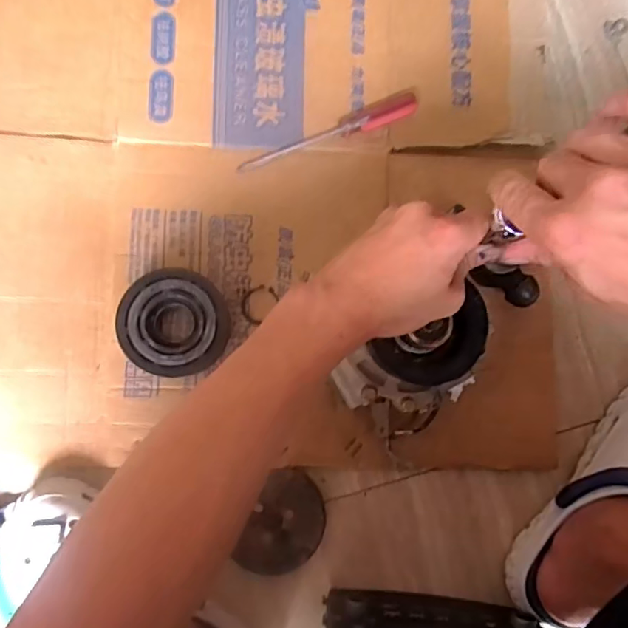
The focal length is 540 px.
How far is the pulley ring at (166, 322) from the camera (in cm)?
52.8
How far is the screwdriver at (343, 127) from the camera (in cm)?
55.6
